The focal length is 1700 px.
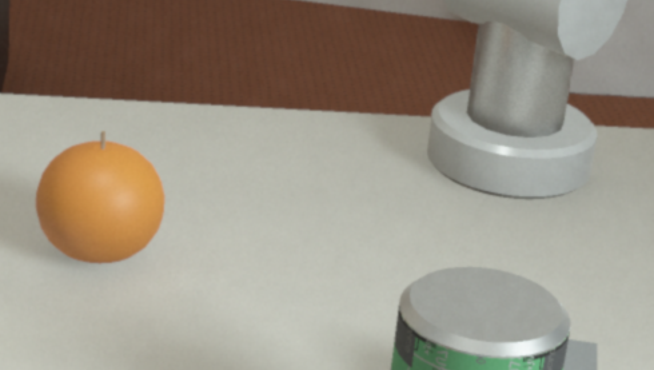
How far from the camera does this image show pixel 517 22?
41.49 inches

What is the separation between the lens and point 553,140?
42.98 inches

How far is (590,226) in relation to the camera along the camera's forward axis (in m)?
1.063

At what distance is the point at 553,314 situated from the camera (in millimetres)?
726

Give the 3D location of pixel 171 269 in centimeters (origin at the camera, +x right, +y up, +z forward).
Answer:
(-8.8, -4.7, 96.2)

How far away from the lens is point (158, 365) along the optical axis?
34.18 inches

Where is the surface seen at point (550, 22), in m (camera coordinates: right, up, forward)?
(0.136, 0.099, 1.034)

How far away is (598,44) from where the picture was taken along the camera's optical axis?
3.537ft

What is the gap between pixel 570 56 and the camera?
3.473 ft

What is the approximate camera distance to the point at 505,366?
2.297 ft

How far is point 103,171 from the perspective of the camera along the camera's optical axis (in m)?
0.926

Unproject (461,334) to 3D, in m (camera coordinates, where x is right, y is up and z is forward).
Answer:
(0.055, -0.062, 0.703)
